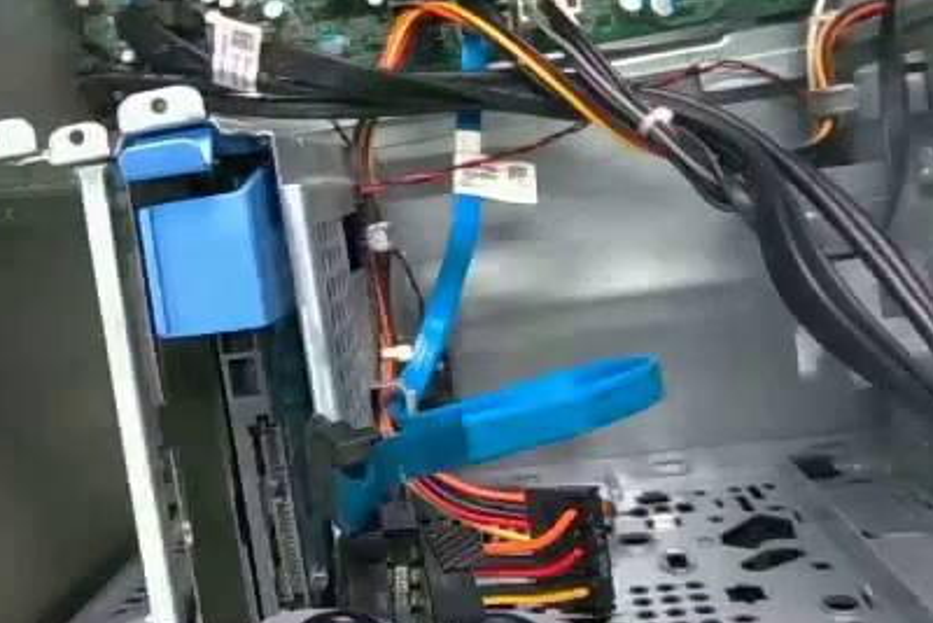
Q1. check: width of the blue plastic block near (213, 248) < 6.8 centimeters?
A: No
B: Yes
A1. B

